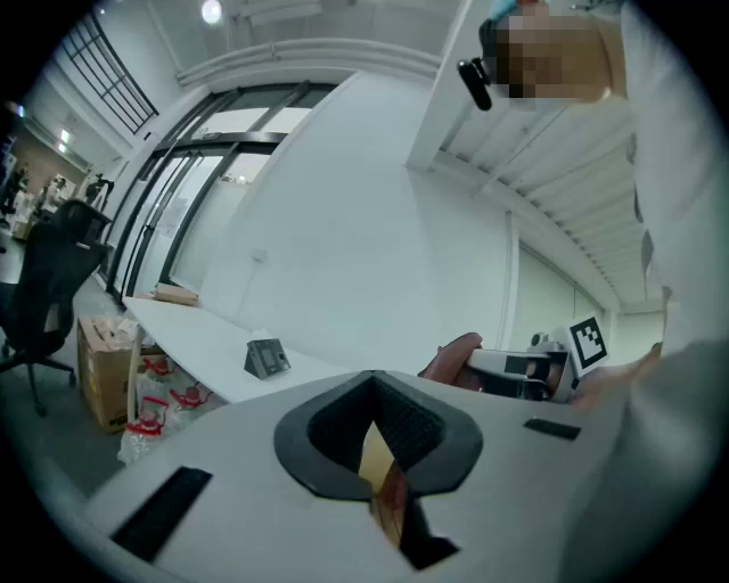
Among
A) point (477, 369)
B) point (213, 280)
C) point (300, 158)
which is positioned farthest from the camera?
point (300, 158)

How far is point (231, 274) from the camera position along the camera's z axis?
3.367ft

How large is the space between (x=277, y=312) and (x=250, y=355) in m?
0.59

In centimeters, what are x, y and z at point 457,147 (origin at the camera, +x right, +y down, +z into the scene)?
(87.5, -138.0, 127.0)

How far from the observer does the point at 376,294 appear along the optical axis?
3.588 ft

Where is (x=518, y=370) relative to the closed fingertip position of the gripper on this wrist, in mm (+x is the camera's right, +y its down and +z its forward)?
(163, 39, 36)

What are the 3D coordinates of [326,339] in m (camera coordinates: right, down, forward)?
(-0.249, 0.311, 1.012)

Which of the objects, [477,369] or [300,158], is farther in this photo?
[300,158]

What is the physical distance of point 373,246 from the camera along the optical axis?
115.0 centimetres

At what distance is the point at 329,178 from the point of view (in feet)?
4.00

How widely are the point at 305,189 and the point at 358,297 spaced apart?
36.85 inches

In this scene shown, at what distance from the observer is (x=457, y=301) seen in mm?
1178

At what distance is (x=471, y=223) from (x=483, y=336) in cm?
95.8

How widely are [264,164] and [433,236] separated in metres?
1.57

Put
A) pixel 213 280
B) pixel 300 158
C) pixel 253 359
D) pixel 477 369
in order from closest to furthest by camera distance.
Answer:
1. pixel 477 369
2. pixel 253 359
3. pixel 213 280
4. pixel 300 158

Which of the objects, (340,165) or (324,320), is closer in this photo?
(324,320)

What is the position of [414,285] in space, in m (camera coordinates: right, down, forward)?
(0.318, -0.027, 1.140)

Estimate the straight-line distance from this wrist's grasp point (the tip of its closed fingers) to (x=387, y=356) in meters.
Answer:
1.00

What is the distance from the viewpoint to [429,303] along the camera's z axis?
1.14 m

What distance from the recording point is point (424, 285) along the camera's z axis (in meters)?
1.15

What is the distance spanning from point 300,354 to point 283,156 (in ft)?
5.37

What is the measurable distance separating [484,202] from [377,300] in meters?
1.48

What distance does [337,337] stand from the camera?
3.350ft

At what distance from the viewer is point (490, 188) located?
53.84 inches

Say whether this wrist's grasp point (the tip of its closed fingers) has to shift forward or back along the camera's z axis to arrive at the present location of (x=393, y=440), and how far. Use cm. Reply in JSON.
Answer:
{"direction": "back", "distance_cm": 2.6}

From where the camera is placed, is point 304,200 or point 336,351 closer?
point 336,351

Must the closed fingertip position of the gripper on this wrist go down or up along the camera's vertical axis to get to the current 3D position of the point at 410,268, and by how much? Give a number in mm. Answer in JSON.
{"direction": "up", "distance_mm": 199}
